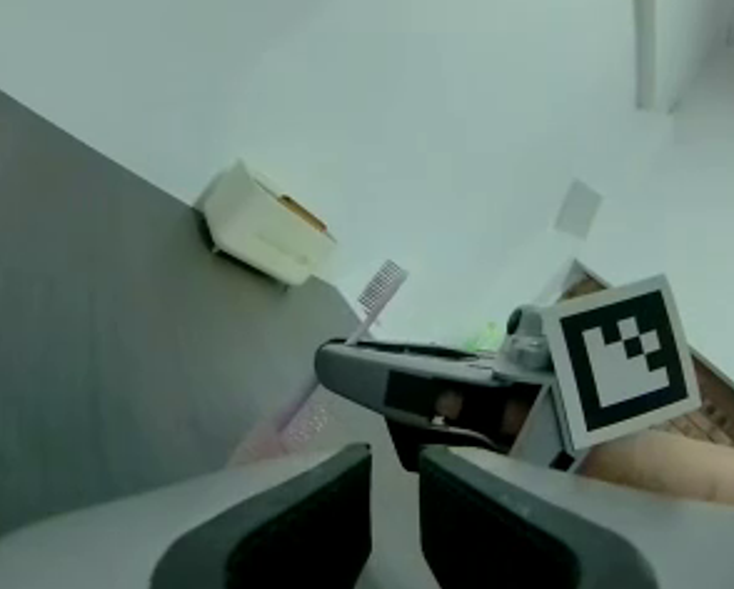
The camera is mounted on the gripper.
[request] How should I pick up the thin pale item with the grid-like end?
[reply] Grip it gently by its thin handle.
[request] Judge whether the spot at 111,28 lies more than 92 centimeters away from the camera. Answer in JSON.
[reply] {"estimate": false}
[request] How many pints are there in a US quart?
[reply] Two pints
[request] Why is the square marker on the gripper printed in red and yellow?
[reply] The square marker is actually printed in black and white.
[request] What's the difference between how far the spot at 233,215 is and how far the spot at pixel 268,435 is from the camera? In centimeters, please. Answer in JSON.
[reply] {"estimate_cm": 32.8}
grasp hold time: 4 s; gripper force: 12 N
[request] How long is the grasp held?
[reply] 4 seconds
[request] Judging by depth only, is the spot at 263,203 nearer to the viewer than the spot at 495,13? Answer in JSON.
[reply] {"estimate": true}
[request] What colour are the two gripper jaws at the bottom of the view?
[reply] The two jaws at the bottom are black.
[request] The spot at 590,502: less than 5 centimeters from camera? Answer in JSON.
[reply] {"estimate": false}
